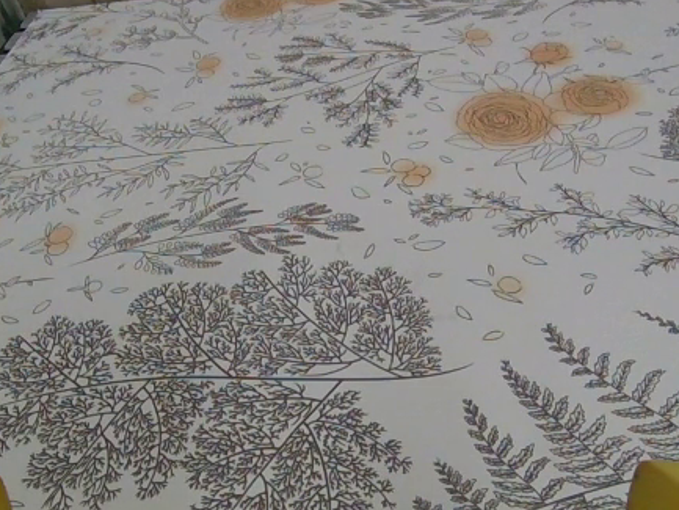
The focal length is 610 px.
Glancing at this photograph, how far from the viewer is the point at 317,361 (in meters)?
0.193

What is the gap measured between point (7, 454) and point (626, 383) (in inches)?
7.32

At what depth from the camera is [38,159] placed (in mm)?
282

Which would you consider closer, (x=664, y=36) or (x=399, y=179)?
(x=399, y=179)

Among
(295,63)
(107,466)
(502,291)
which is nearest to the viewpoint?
(107,466)

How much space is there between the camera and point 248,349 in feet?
0.649

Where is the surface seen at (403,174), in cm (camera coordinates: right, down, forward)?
(2.5, -3.2, 24.9)

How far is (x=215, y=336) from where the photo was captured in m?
0.203

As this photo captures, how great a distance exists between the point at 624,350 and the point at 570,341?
1.5 centimetres

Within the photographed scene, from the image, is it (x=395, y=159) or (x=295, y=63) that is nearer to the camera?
(x=395, y=159)

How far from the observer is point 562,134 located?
257 mm

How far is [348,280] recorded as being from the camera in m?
0.214

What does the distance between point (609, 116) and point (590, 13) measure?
0.089 m

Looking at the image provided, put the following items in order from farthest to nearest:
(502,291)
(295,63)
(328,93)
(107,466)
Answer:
(295,63) > (328,93) > (502,291) > (107,466)

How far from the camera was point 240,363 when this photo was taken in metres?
0.195

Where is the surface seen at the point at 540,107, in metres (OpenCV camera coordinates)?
(0.086, -0.064, 0.272)

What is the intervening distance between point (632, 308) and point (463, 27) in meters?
0.188

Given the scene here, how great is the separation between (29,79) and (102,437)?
0.244m

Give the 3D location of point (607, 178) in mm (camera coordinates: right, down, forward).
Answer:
(101, -29, 237)

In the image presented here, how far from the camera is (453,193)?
239 millimetres

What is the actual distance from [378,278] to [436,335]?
0.100 ft

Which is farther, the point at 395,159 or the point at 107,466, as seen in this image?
the point at 395,159

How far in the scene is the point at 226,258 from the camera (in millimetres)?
227
